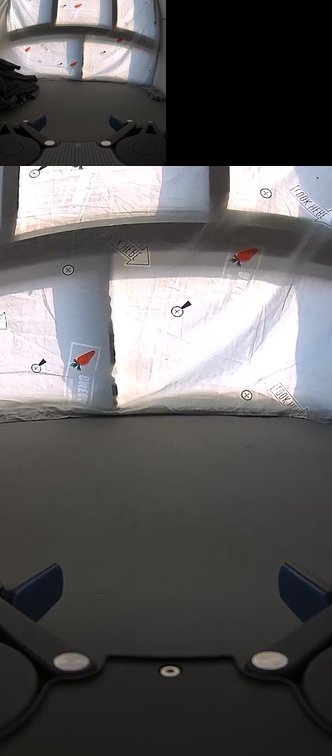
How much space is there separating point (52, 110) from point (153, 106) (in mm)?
739

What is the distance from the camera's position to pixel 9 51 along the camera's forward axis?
722 mm

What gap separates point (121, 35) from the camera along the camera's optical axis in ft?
2.45

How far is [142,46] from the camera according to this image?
2.577 feet

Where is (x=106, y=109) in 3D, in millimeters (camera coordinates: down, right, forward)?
(156, 144, 543)

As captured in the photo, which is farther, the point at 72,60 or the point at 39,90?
the point at 72,60

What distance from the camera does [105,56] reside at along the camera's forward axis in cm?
83.4

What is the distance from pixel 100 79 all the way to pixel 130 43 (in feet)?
1.58

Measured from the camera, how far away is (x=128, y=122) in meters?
0.09

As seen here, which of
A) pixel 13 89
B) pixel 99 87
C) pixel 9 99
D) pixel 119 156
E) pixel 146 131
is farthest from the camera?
pixel 99 87

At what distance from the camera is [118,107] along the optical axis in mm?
567

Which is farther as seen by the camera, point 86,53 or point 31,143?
point 86,53

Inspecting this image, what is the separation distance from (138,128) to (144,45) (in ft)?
3.33

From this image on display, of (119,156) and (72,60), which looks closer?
(119,156)

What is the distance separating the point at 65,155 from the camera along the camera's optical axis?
1.74 inches

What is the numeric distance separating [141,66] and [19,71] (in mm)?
1298

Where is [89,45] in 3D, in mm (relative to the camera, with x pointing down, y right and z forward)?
(-332, 62, 785)

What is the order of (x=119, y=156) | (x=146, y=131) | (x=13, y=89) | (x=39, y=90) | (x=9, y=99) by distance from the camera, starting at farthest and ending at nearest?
1. (x=39, y=90)
2. (x=13, y=89)
3. (x=9, y=99)
4. (x=146, y=131)
5. (x=119, y=156)

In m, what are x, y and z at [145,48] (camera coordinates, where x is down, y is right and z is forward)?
(-0.382, 0.659, 0.789)

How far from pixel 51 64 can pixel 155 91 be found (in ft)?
3.49

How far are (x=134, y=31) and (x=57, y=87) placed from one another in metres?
0.91

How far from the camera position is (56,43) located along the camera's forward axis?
0.76 meters

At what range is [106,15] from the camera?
0.68 metres
